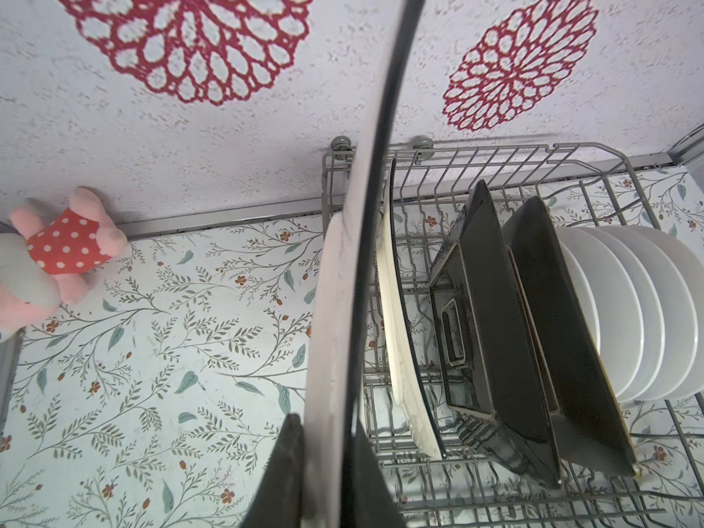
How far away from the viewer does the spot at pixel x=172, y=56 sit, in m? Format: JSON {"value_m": 0.267}
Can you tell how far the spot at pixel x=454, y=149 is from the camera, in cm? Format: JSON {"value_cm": 46.2}
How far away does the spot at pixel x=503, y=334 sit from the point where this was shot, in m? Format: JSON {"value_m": 0.234}
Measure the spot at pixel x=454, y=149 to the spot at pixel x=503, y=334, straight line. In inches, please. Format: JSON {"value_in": 12.3}
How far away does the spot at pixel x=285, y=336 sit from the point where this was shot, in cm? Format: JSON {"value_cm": 40.1}
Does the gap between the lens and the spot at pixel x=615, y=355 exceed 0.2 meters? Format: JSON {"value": true}
